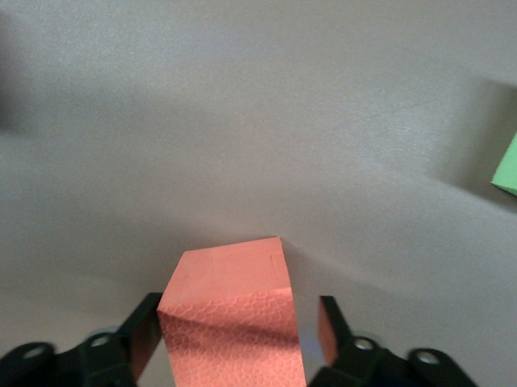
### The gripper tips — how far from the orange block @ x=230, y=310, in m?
0.039 meters

